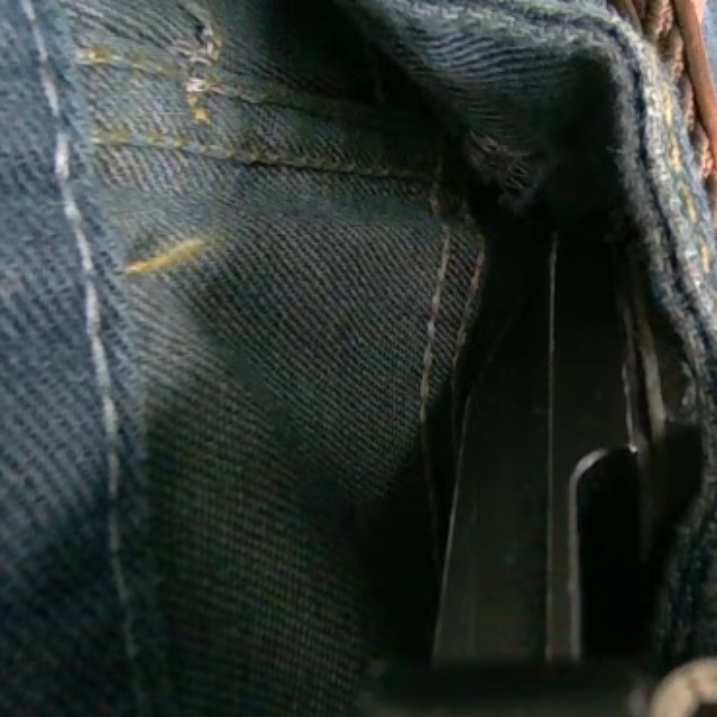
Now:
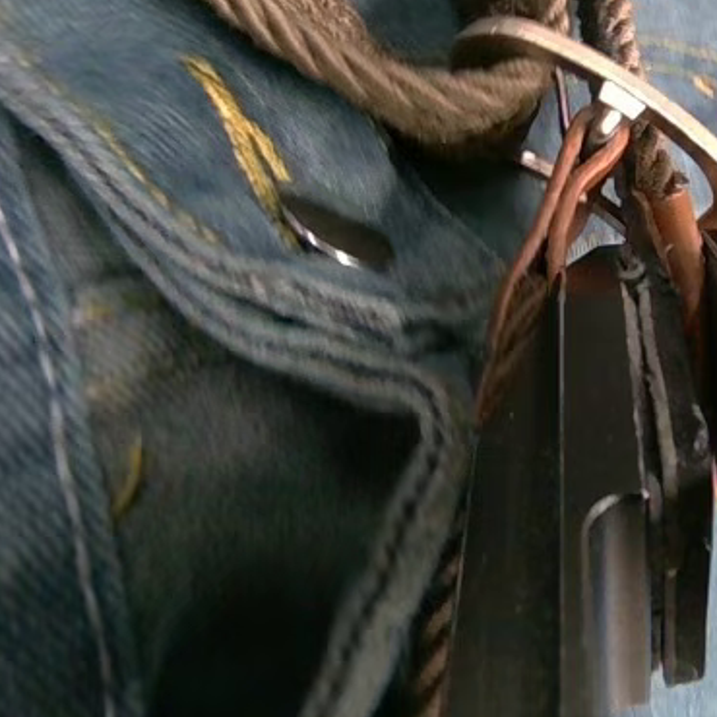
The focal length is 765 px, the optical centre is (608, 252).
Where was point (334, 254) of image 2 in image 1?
moved
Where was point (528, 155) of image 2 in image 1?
hidden
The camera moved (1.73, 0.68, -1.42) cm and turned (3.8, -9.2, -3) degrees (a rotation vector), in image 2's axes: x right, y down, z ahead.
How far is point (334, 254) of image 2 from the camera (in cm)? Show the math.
Same point in image 1: it moved, so can't triangulate
Depth: about 9.0 cm
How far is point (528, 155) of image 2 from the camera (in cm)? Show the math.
Same point in image 1: hidden, so can't triangulate
Depth: about 11.9 cm
